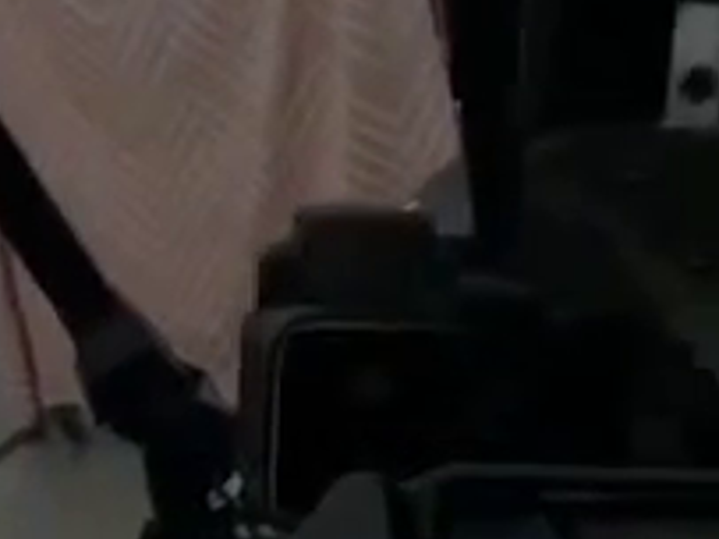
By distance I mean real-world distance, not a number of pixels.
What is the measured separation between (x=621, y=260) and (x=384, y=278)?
5.0 centimetres

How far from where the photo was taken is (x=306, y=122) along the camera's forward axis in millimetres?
2217

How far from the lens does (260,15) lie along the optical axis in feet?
7.18

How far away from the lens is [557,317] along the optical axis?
226mm

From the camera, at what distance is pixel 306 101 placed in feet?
7.23

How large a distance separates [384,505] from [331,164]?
84.23 inches

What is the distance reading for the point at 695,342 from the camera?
0.703 ft

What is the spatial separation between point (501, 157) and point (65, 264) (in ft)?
0.81

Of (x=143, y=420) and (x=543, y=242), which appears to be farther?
(x=143, y=420)

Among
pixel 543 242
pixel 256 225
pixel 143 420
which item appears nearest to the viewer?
pixel 543 242

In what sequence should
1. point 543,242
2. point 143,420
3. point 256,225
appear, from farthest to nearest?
point 256,225
point 143,420
point 543,242

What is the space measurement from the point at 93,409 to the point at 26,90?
1.88 meters

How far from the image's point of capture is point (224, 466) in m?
0.73

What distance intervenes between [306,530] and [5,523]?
250.2 centimetres

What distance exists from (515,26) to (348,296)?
327mm

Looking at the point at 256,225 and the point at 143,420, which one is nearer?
the point at 143,420

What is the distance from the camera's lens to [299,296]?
24.1cm

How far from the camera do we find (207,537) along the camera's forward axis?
0.74 metres

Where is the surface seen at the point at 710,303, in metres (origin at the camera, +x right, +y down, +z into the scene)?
(0.063, 0.006, 0.213)

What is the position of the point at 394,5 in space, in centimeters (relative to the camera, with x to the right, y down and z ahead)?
(5.9, -46.7, 208.5)

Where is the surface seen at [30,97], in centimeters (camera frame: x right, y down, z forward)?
(-70.4, -36.4, 243.4)

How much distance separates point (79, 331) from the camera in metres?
0.67
